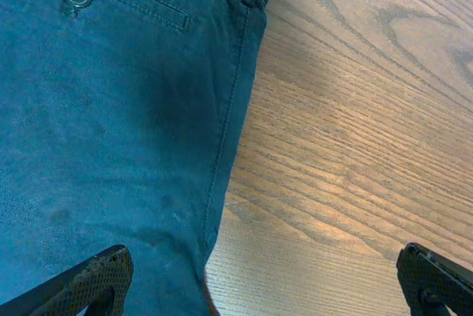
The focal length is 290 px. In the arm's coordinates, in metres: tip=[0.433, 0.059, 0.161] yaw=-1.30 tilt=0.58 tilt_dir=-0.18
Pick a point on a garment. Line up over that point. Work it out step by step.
Garment: at (97, 132)
Where the gripper would land: (214, 207)
Gap right in the image ≈ -0.081 m
Gap up in the image ≈ 0.055 m
Image right, in the arm's axes = (cos(yaw), sin(yaw)) = (cos(-1.30), sin(-1.30)) = (0.267, -0.964)
Image up, in the arm's axes = (-sin(yaw), cos(yaw)) = (0.964, 0.267)
Move = gap right · image right + gap up · image up = -0.081 · (0.267, -0.964) + 0.055 · (0.964, 0.267) = (0.031, 0.093) m
New position = tip + move = (0.433, 0.059) + (0.031, 0.093) = (0.464, 0.152) m
Distance to move = √(0.031² + 0.093²) = 0.098 m
Lined up before the move (within 0.02 m)? 0.098 ≥ 0.02, so no
